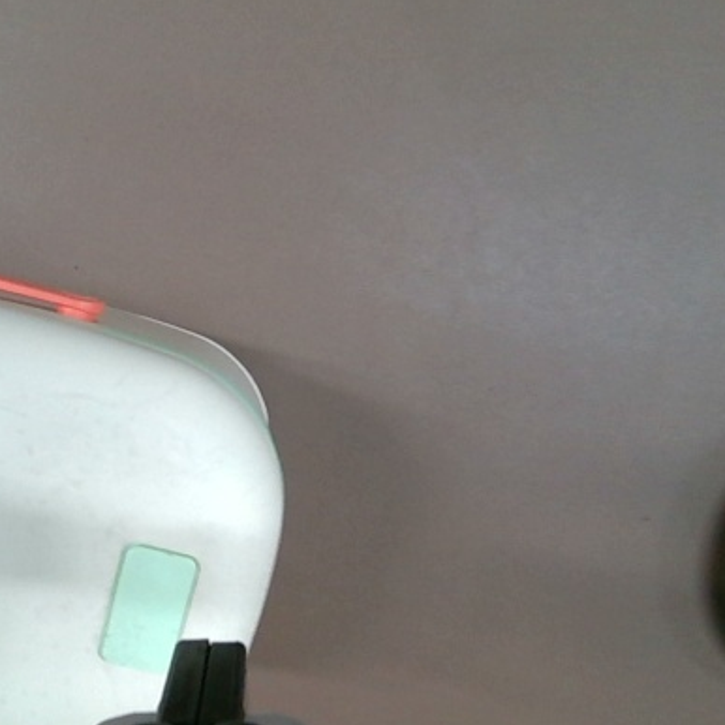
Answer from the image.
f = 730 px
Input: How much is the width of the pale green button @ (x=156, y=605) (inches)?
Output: 1.1
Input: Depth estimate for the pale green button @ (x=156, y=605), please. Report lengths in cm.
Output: 24.1
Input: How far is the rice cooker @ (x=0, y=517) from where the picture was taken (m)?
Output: 0.234
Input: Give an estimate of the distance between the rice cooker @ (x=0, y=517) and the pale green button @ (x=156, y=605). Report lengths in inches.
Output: 2.3
